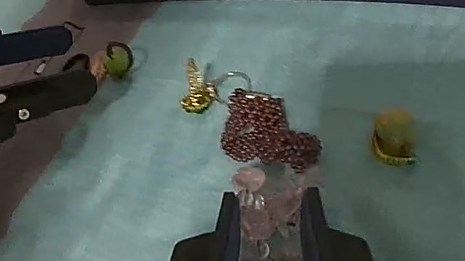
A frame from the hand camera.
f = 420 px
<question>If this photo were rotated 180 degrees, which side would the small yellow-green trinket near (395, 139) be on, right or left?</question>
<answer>left</answer>
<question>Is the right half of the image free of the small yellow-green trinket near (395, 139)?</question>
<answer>no</answer>
